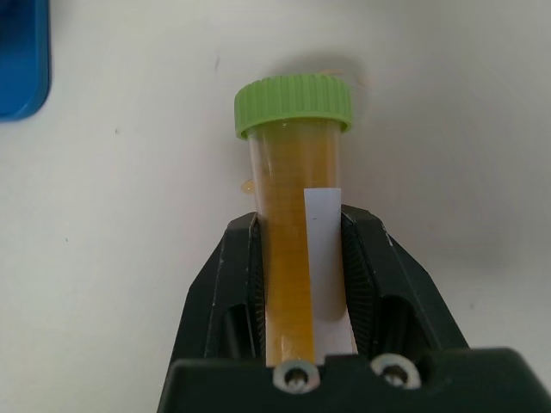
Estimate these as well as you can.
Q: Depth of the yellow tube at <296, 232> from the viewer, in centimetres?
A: Approximately 8.6 centimetres
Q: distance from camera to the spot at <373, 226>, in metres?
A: Approximately 0.082 metres
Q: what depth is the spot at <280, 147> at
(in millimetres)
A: Approximately 87 millimetres
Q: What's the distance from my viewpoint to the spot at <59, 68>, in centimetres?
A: Approximately 13.5 centimetres
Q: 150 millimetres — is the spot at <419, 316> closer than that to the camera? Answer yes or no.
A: Yes
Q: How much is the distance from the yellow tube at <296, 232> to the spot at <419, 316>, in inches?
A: Approximately 1.4 inches
